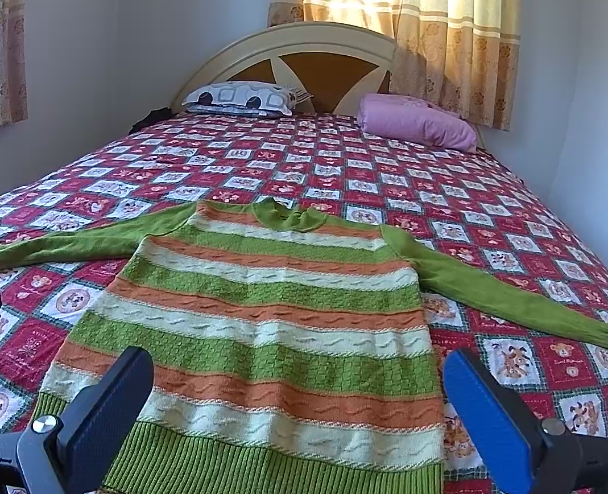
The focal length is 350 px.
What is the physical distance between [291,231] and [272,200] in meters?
0.105

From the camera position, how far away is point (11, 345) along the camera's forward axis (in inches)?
11.97

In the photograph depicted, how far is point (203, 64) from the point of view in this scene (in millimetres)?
1881

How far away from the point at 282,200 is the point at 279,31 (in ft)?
5.023

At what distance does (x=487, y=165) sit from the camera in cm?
132.5

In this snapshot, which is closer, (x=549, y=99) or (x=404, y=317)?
(x=404, y=317)

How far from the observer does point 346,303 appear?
1.405 feet

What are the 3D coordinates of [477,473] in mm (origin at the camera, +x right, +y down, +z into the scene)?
(160, 207, 242)

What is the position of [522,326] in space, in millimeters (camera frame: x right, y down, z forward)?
(308, 111, 414)

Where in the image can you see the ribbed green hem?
[288, 489]

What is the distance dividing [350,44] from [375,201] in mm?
1403

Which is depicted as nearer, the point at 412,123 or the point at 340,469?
the point at 340,469

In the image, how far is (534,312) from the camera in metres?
0.435

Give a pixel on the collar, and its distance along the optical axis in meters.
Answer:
[288, 213], 0.676 meters

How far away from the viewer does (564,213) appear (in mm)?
1822

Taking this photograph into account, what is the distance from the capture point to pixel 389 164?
1.092m

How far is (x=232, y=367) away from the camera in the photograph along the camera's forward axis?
326mm

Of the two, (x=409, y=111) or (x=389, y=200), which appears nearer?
(x=389, y=200)

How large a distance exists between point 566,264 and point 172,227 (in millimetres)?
817
